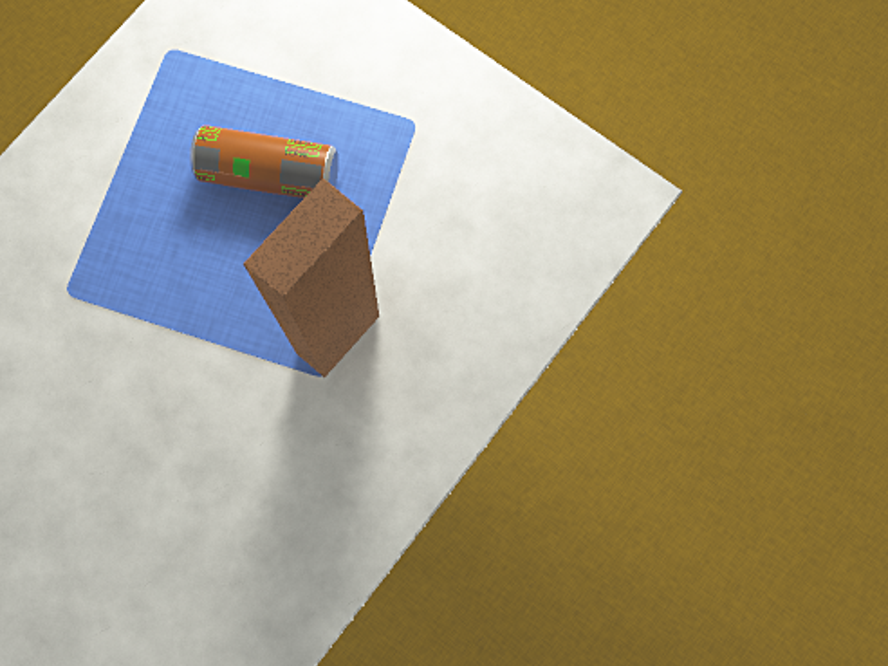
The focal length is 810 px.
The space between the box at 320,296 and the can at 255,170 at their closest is 8.9 cm.
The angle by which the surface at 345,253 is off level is 90°.
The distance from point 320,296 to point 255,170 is 23.4 cm.
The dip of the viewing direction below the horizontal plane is 74°.
